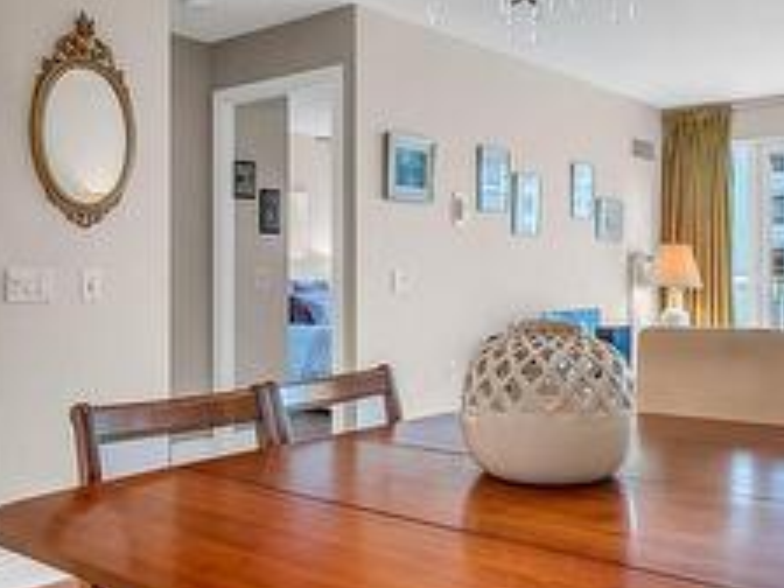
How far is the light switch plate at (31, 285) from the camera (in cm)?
308.8
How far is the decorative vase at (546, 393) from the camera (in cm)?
138.9
